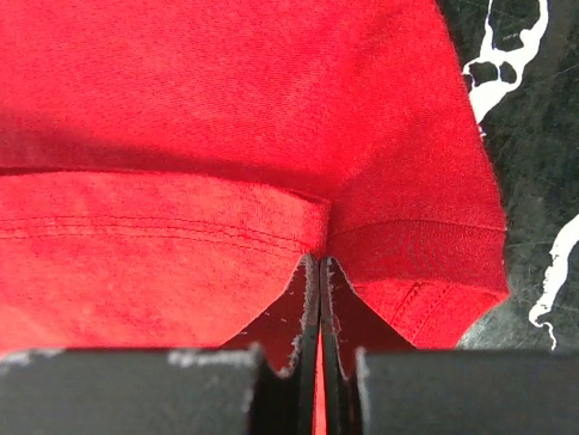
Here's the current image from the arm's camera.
What's the depth of the spot at (90,16) in this frame in mm? Digits only.
=> 171
Depth to the spot at (482,386), please. [mm] Digits only.
=> 32
distance from camera to the spot at (441,319) in mm? Digits only.
=> 152
Along the viewing direction, how far away is the spot at (442,188) in mm? Digits only.
=> 137
Work out how far the spot at (90,16) is from the spot at (441,319). [mm] Digits only.
=> 163
how far is the spot at (442,188) from the spot at (482,386) in real life
[mm] Digits only.
=> 112
Which is farther away in this picture, the spot at (562,244) or the spot at (43,92)?
=> spot at (43,92)
